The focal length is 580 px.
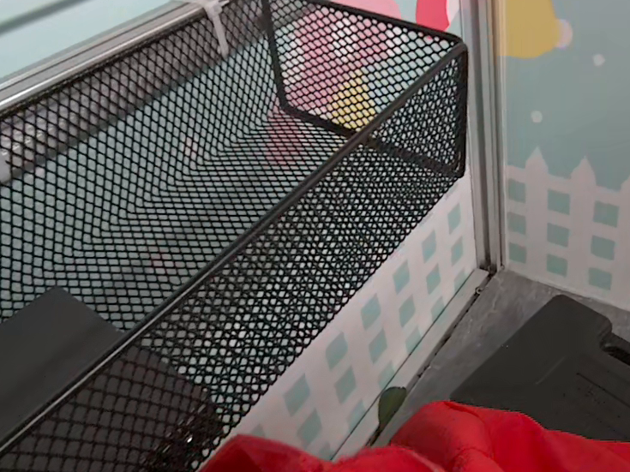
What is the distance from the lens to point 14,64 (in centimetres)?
32.4

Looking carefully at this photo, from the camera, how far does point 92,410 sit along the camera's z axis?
18.2 centimetres

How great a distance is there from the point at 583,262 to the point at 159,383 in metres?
0.66

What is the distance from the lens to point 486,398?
1.735ft

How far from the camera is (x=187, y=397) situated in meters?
0.22

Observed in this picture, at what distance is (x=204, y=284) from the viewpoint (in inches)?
7.63

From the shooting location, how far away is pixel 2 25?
317 millimetres

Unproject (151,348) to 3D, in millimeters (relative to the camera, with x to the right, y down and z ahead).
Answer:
(-50, 34, 191)

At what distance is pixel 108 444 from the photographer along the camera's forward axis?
0.19m

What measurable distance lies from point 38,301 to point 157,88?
133 millimetres

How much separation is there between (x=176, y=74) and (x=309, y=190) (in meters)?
0.17

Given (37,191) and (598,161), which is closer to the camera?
(37,191)

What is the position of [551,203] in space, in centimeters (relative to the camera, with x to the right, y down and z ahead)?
(30.6, -3.9, 70.2)

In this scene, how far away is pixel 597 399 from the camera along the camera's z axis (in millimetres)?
500

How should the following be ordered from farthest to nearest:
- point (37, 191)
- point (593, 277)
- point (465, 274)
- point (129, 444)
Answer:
point (465, 274), point (593, 277), point (37, 191), point (129, 444)

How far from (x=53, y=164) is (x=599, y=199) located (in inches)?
22.86

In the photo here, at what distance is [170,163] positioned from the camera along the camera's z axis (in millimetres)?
369

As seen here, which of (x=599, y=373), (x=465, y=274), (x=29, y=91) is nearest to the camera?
(x=29, y=91)

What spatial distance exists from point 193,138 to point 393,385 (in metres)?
0.42

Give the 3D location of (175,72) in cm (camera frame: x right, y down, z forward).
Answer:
(-7.7, -8.8, 35.1)

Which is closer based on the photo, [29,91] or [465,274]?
[29,91]
